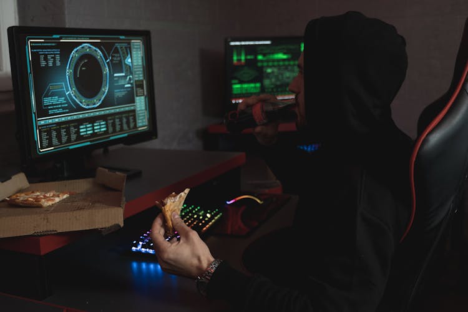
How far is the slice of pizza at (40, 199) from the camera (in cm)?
103.6
